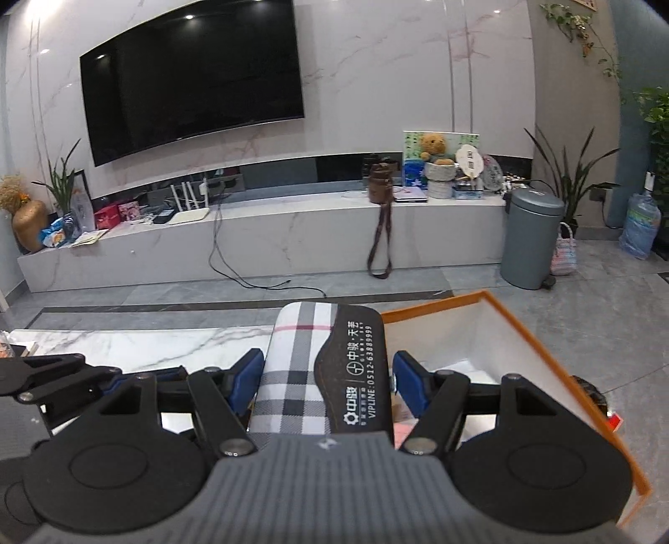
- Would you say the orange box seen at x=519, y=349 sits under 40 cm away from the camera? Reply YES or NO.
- YES
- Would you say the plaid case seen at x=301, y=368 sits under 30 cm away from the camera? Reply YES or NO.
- YES
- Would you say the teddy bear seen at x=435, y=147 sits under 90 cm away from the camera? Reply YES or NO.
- NO
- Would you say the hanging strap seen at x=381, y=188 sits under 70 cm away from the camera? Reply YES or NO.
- NO
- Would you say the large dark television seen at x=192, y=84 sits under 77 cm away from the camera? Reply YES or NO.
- NO
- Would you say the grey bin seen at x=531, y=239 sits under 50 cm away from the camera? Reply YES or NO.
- NO
